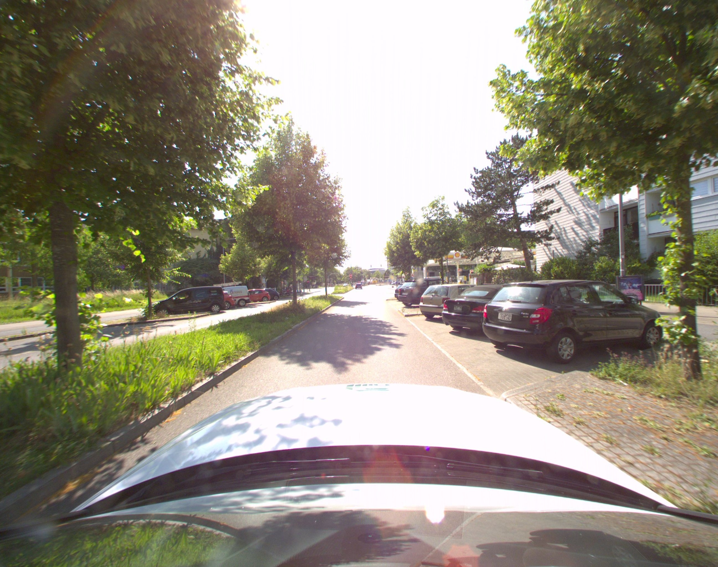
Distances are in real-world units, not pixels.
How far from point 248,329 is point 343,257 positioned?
17.5 m

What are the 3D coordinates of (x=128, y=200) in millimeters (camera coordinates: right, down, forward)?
(-2897, -987, 3300)

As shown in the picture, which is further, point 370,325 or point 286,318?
point 286,318

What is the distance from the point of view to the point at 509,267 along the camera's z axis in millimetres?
25261

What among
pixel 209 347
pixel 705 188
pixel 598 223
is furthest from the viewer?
pixel 598 223

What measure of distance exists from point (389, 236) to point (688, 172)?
898 inches

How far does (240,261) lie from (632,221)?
32.2 m

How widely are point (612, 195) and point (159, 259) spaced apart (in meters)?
18.0

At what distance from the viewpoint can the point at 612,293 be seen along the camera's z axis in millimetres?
5548

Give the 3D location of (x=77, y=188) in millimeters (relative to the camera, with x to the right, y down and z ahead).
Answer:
(-3070, -989, 2875)

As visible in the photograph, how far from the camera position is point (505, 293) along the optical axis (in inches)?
237

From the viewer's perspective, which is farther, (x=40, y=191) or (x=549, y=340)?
(x=549, y=340)

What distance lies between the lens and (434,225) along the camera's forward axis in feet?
47.0

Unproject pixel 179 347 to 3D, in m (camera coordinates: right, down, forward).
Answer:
(-3.75, 1.32, 5.45)

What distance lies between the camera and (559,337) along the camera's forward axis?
4.79 m

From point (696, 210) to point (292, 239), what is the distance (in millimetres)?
20574

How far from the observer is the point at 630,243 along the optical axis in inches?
661

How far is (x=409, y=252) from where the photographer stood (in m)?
23.6

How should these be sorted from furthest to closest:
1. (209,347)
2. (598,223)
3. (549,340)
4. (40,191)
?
(598,223)
(209,347)
(549,340)
(40,191)

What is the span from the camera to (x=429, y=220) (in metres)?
14.4

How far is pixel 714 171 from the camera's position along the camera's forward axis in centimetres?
328

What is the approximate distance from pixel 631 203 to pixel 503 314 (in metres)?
20.8

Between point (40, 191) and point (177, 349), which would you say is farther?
point (177, 349)
